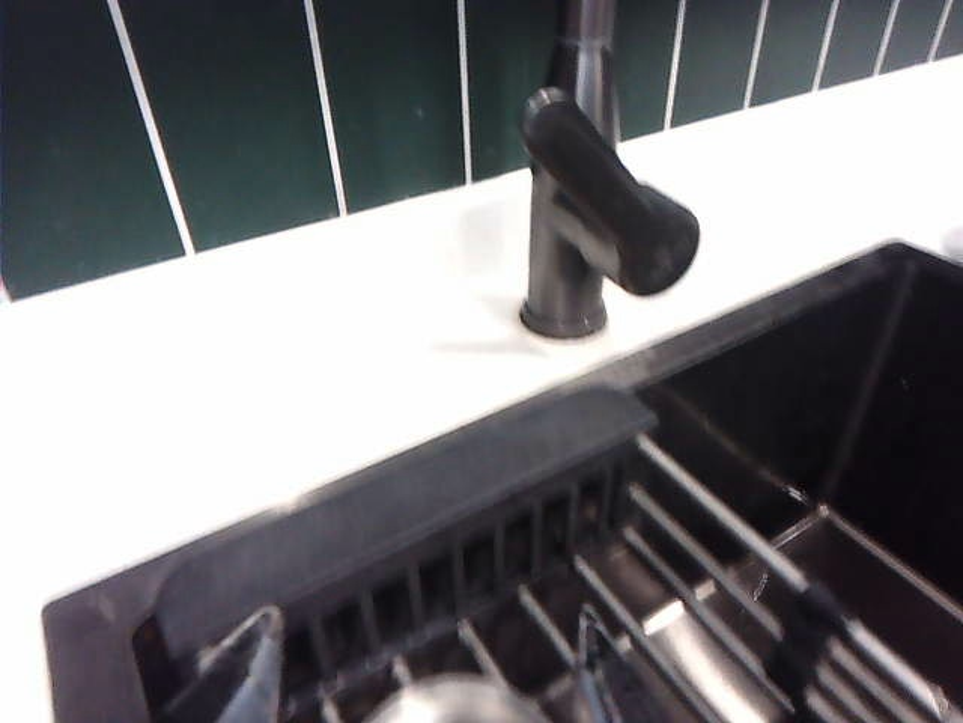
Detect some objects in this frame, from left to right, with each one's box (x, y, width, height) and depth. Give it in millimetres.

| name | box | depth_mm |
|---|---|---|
| black kitchen sink | [44, 244, 919, 479] | 451 |
| black faucet | [521, 0, 179, 337] | 269 |

